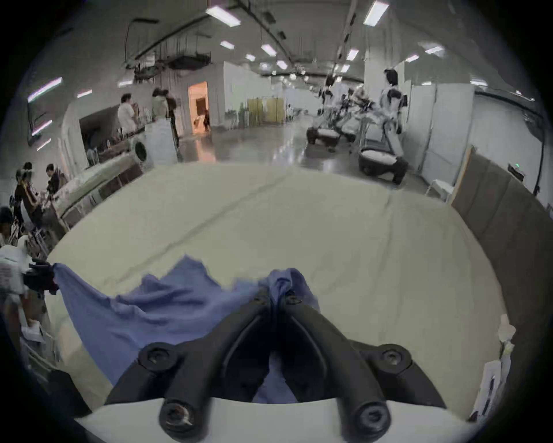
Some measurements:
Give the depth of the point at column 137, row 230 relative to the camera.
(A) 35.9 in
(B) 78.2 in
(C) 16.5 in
(C)
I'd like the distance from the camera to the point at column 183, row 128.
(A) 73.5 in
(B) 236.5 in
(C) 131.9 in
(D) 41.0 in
(B)
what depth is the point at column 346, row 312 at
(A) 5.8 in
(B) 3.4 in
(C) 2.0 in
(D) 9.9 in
(D)
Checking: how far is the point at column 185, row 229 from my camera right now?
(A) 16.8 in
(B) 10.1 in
(A)
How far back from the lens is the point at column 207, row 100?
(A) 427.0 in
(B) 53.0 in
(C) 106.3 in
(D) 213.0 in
(D)
